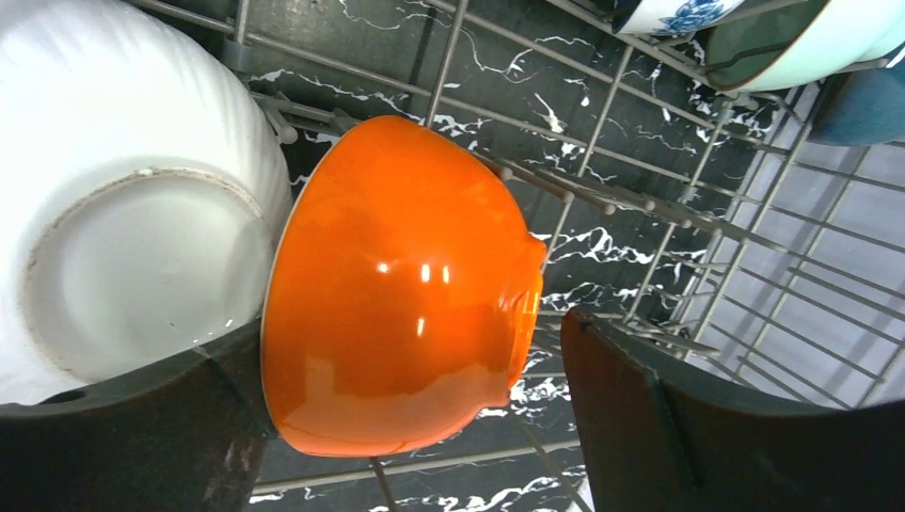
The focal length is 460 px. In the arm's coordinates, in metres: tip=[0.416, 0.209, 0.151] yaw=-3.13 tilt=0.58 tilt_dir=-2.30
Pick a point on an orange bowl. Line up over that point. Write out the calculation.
Orange bowl: at (403, 293)
Spot straight below the gripper: (429, 315)
Error right in the picture ≈ -0.015 m
Error up in the picture ≈ 0.023 m
Picture right, in the arm's axes = (cos(yaw), sin(yaw)) = (cos(-3.13), sin(-3.13)) = (-1.000, -0.012)
Picture up, in the arm's axes = (-sin(yaw), cos(yaw)) = (0.012, -1.000)
Move = error right · picture right + error up · picture up = -0.015 · (-1.000, -0.012) + 0.023 · (0.012, -1.000) = (0.015, -0.023) m
Target = tip + move = (0.416, 0.209) + (0.015, -0.023) = (0.431, 0.186) m
Distance to move = √(0.015² + (-0.023)²) = 0.027 m
Lined up already (within 0.02 m)? 0.027 ≥ 0.02, so no
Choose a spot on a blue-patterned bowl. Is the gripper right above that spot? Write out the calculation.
Blue-patterned bowl: at (661, 24)
Spot straight below the gripper: (429, 315)
Error right in the picture ≈ 0.127 m
Error up in the picture ≈ 0.086 m
Picture right, in the arm's axes = (cos(yaw), sin(yaw)) = (cos(-3.13), sin(-3.13)) = (-1.000, -0.012)
Picture up, in the arm's axes = (-sin(yaw), cos(yaw)) = (0.012, -1.000)
Move = error right · picture right + error up · picture up = 0.127 · (-1.000, -0.012) + 0.086 · (0.012, -1.000) = (-0.126, -0.088) m
Target = tip + move = (0.416, 0.209) + (-0.126, -0.088) = (0.290, 0.121) m
Distance to move = √((-0.126)² + (-0.088)²) = 0.154 m
Lined up (within 0.02 m)? 0.154 ≥ 0.02, so no
